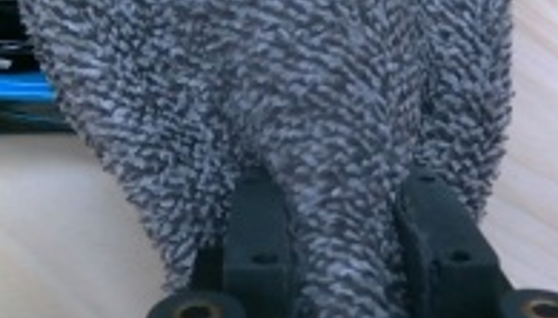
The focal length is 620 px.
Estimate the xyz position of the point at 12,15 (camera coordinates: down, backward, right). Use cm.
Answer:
(-4.1, -18.0, -7.7)

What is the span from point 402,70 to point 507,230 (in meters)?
0.123

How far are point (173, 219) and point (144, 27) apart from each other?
29mm

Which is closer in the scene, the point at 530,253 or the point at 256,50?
the point at 256,50

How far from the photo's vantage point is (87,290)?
0.591 ft

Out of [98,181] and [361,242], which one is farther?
[98,181]

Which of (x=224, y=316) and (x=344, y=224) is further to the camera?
(x=344, y=224)

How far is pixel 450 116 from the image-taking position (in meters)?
0.104

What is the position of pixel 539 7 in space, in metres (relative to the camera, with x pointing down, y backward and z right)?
(-0.057, -0.234, 0.098)

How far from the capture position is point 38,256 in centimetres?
18.3

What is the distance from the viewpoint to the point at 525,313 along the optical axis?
72 millimetres

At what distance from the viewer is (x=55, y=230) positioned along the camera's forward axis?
7.32 inches

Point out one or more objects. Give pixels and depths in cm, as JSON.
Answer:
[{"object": "bunched grey cloth", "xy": [273, 21], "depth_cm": 9.4}]

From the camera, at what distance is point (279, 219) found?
84 mm

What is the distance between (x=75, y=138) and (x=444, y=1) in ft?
0.435

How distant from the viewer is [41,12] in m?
0.093

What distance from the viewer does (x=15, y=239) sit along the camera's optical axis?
0.603ft

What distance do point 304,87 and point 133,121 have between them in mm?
26
